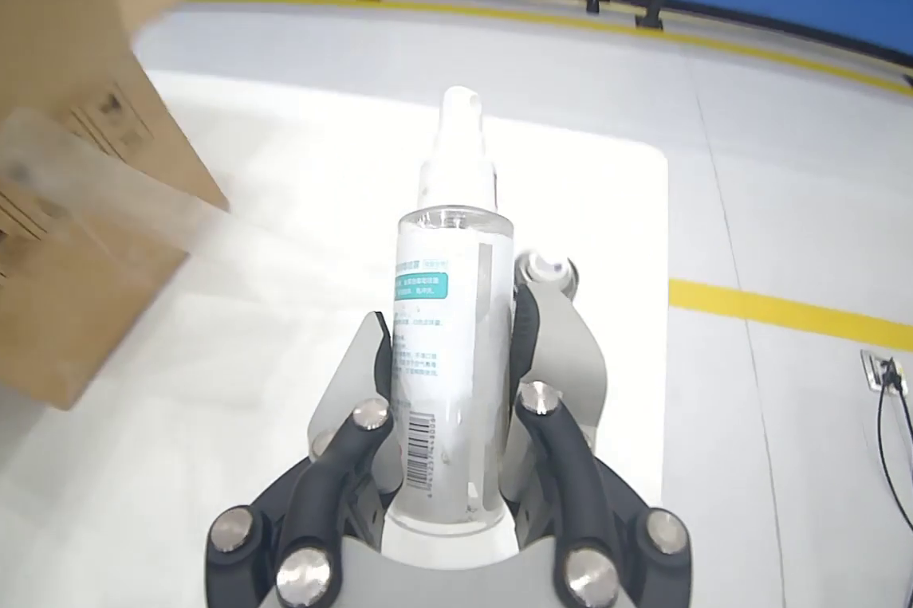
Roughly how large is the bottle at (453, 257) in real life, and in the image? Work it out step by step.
True size ≈ 13.4 cm
Opposite edges: (447, 533), (458, 87)
Size in pixels = sqrt((458 - 447)^2 + (533 - 87)^2) = 446 px
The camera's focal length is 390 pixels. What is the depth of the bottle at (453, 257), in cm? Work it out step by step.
Depth = focal length * true size / size in pixels = 390 * 13.4 / 446 = 11.7 cm
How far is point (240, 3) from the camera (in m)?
2.01
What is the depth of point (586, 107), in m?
1.56
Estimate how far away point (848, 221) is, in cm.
127.1
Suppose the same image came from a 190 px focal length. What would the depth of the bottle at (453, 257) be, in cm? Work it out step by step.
Depth = focal length * true size / size in pixels = 190 * 13.4 / 446 = 5.7 cm
